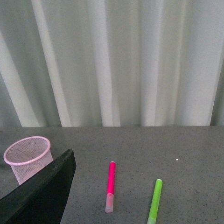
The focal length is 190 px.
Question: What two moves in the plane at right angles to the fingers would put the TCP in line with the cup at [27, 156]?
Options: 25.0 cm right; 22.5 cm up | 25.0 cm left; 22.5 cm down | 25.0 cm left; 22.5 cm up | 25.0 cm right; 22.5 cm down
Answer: 25.0 cm left; 22.5 cm down

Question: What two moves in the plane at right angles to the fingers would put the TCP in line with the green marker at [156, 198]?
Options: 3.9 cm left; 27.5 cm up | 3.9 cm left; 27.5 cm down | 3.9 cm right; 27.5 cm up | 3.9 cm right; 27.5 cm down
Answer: 3.9 cm right; 27.5 cm down

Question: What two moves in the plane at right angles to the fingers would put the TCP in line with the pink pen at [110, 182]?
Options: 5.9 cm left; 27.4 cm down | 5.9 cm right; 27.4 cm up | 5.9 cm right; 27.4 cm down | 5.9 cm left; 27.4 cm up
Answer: 5.9 cm left; 27.4 cm down

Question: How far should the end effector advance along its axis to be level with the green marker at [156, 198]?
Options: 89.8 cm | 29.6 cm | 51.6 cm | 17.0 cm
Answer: 17.0 cm

